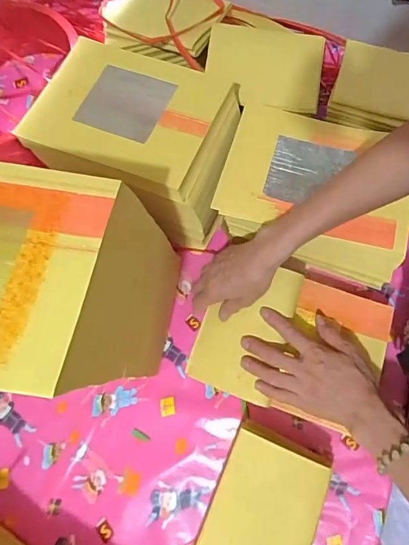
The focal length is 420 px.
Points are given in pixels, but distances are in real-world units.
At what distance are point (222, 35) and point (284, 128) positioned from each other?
178mm

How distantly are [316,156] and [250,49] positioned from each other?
0.203m

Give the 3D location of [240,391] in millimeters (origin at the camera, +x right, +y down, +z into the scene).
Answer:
(50, 134, 562)

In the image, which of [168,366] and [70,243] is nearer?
[70,243]

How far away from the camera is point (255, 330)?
56.4 cm

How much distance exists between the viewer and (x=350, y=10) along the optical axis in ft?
1.943

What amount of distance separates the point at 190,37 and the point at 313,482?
1.914 ft

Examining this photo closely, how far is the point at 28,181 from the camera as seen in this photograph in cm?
36.9

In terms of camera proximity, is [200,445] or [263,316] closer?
[263,316]

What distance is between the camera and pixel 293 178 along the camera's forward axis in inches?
20.54

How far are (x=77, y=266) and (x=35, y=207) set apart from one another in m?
0.063

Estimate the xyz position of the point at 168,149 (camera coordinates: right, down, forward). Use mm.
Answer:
(-42, -150, 495)

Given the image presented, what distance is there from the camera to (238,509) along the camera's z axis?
540 mm

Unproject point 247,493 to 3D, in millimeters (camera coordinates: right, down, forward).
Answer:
(56, 231, 541)

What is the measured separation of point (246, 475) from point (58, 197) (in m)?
0.374

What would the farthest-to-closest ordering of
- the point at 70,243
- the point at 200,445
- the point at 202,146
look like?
1. the point at 200,445
2. the point at 202,146
3. the point at 70,243

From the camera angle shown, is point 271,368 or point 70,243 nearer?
point 70,243

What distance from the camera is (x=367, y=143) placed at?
0.507 meters

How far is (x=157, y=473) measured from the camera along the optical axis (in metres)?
0.626

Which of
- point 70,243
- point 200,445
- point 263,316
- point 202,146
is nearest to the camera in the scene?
point 70,243

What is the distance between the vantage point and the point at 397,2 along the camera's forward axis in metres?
0.529

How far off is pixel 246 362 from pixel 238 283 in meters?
0.112

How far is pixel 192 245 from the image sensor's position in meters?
0.657
